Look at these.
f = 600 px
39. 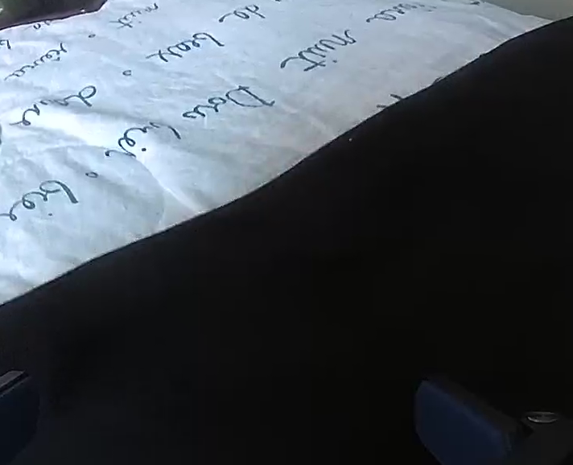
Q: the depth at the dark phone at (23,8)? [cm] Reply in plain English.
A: Roughly 40.7 cm from the viewpoint.
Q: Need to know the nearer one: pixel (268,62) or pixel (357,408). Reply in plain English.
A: Pixel (357,408) is in front.
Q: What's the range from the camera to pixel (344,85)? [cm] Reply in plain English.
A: It's roughly 26.2 cm from the lens.
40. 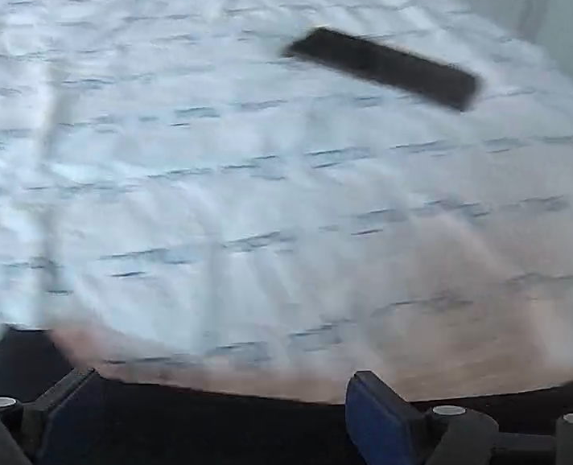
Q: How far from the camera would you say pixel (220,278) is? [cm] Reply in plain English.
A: About 28.6 cm.
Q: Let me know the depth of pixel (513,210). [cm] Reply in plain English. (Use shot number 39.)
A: Its depth is about 19.1 cm.
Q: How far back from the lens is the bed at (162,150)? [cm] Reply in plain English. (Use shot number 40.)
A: The bed at (162,150) sits about 36.3 cm away.
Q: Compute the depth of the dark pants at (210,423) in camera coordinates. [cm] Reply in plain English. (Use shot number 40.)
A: Looks like 20.1 cm.
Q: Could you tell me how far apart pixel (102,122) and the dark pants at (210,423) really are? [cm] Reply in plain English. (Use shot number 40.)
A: Around 24.8 cm.
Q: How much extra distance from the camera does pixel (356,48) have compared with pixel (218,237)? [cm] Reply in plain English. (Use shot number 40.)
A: Something like 20.2 cm.
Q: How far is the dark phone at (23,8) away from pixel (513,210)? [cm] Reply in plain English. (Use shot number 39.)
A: Around 38.8 cm, point to point.
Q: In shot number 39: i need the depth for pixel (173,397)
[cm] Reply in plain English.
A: It's roughly 15.2 cm from the lens.
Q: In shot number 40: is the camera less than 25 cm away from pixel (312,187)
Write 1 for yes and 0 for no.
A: 0
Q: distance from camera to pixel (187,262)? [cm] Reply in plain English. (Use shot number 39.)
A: Approximately 18.3 cm.
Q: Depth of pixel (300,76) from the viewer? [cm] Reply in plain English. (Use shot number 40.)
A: The camera is 45.4 cm from pixel (300,76).
